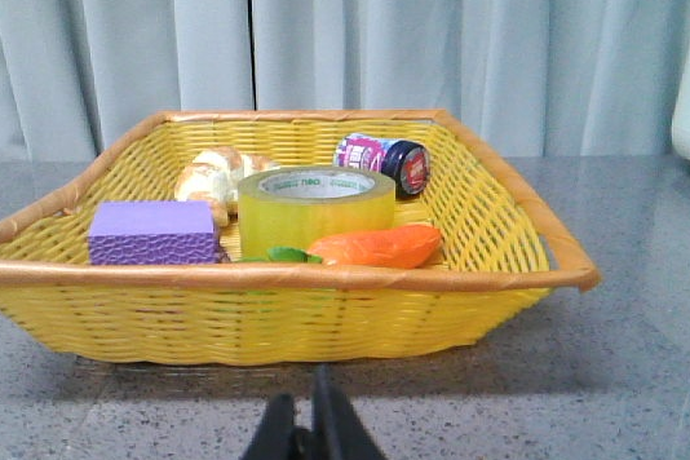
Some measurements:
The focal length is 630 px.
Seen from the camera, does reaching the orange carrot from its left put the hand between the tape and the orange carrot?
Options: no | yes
yes
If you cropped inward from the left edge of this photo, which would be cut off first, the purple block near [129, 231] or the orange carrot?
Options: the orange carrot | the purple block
the purple block
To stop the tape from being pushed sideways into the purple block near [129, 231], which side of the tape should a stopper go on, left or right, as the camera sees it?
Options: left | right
left
